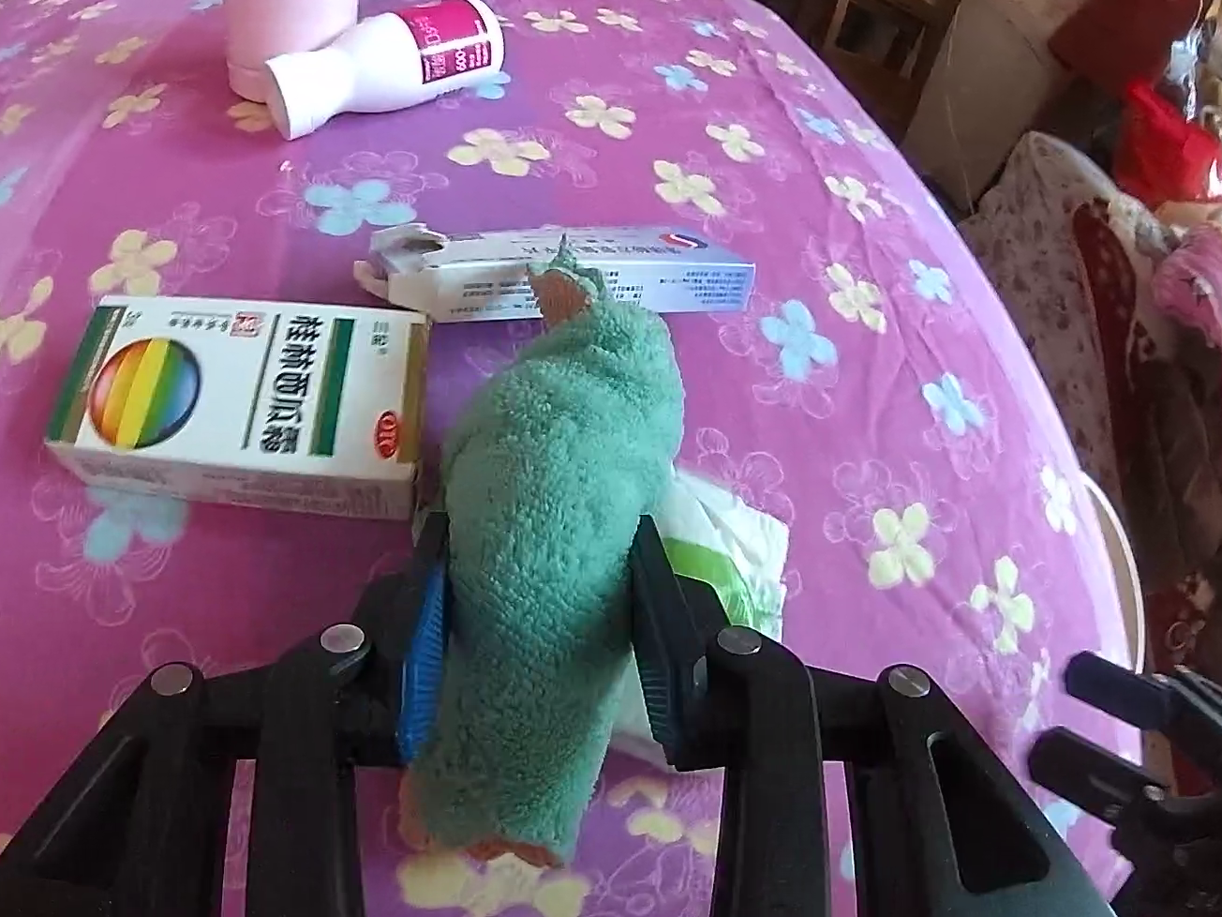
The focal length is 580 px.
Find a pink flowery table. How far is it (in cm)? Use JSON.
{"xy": [735, 158], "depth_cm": 28.9}
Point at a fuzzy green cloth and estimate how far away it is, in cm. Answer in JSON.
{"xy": [557, 524], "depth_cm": 9.9}
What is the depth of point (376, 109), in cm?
23.5
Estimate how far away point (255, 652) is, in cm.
12.3
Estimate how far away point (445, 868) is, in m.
0.103
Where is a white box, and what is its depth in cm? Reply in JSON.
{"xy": [238, 407], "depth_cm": 12.8}
